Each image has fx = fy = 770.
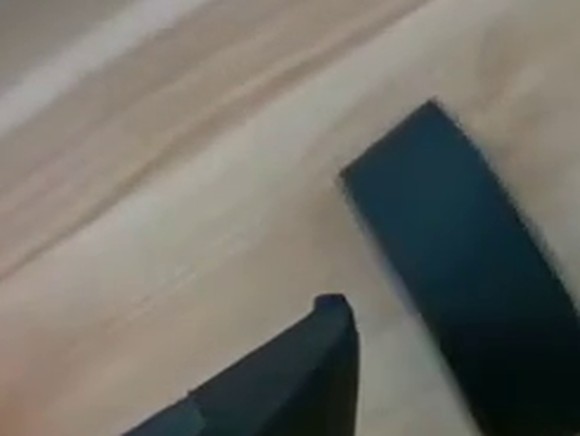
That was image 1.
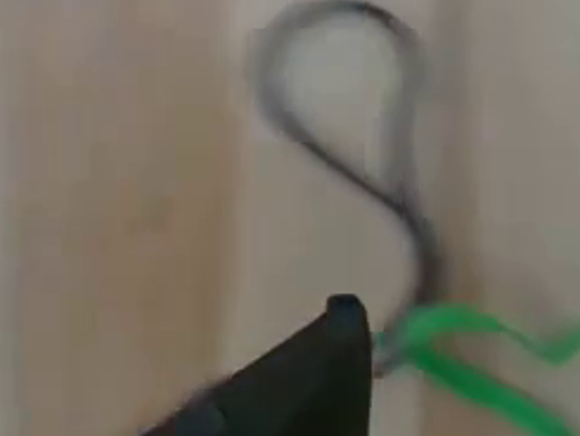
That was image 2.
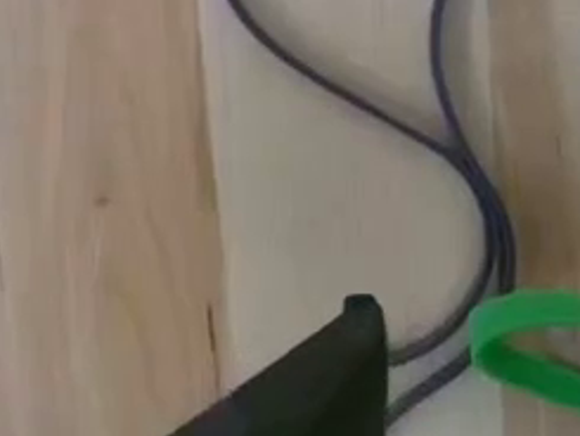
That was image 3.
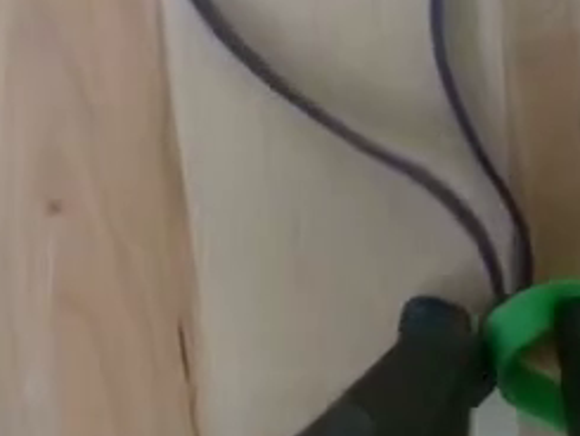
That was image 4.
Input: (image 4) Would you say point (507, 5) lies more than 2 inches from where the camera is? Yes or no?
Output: yes
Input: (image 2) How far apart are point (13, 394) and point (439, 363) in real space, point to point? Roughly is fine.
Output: 4 inches
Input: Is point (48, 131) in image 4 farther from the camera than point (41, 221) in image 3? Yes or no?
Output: no
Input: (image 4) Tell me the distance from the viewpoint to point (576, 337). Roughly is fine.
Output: 3 inches
